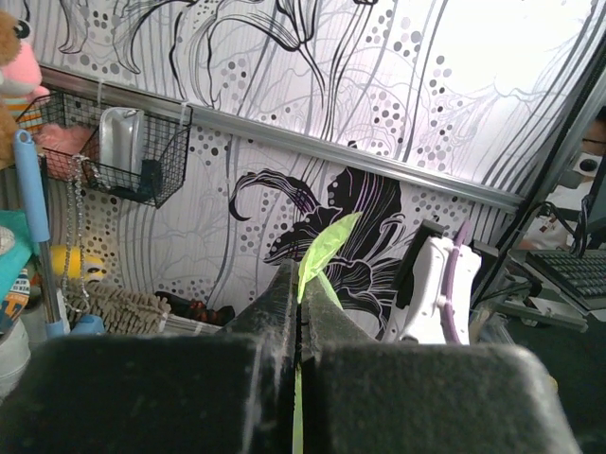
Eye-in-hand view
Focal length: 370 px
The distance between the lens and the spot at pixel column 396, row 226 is seven hundred eighty-one millimetres.
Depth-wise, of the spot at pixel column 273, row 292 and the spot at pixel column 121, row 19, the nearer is the spot at pixel column 273, row 292.
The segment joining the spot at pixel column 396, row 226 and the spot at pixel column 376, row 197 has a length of eighty-one millimetres.
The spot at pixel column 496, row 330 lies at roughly one thousand one hundred twenty-one millimetres from the camera.
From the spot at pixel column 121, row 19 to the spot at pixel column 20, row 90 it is two hundred eight millimetres.
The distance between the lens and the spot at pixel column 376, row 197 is seven hundred fifty-five millimetres.
